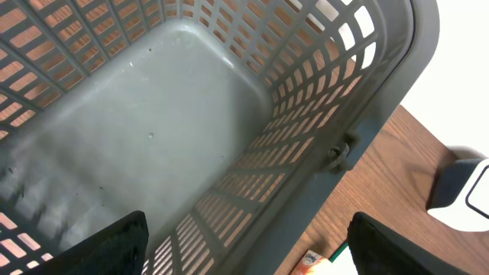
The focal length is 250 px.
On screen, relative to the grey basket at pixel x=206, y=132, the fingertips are lower.
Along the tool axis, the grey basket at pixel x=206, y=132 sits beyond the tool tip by 27.5 cm.
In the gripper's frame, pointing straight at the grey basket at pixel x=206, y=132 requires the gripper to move down.
